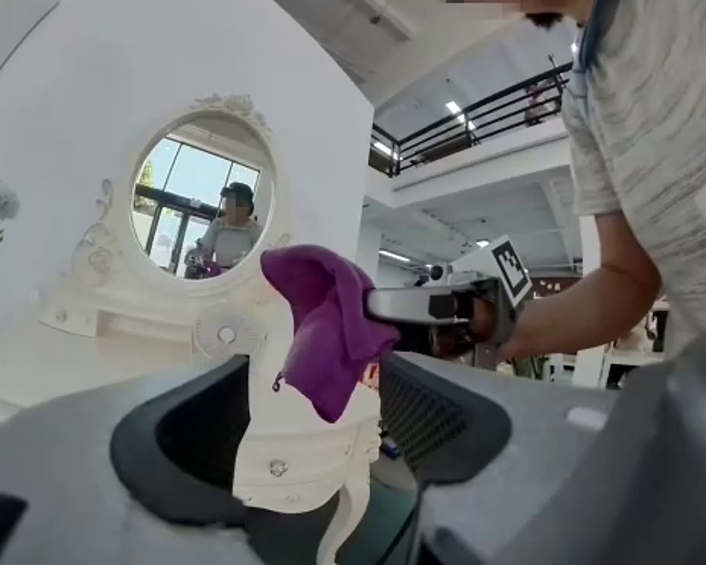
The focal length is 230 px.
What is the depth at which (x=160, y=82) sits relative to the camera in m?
0.402

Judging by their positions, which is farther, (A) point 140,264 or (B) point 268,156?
(B) point 268,156

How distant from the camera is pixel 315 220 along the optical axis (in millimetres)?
833

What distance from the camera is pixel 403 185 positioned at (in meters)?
2.977

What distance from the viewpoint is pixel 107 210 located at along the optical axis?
388 millimetres

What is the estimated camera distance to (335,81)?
2.782 feet

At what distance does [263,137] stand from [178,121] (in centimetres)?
29.1

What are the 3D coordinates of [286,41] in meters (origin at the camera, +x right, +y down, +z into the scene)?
(-0.259, -1.064, 0.659)

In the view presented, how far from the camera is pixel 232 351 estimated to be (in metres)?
0.452

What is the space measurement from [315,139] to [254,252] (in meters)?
0.521

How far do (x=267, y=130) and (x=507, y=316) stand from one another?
0.842 metres

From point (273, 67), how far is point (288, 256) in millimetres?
974

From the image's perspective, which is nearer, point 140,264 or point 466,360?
point 466,360

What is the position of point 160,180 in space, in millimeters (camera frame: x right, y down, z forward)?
(-578, -295, 502)

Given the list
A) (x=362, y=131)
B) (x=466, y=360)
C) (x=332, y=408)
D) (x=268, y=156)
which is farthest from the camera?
(x=362, y=131)

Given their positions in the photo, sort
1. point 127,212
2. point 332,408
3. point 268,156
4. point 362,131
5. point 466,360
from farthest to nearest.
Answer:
point 362,131
point 268,156
point 127,212
point 466,360
point 332,408

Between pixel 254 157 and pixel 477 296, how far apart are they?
79.8 centimetres

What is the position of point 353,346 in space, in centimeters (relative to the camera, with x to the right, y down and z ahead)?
(0.1, 4.3, 15.6)

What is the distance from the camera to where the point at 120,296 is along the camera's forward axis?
44.1cm

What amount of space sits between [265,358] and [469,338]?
0.462 m

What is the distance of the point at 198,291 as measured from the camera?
0.578m

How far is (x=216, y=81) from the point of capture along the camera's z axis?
0.508 metres

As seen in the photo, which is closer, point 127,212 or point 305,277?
point 305,277
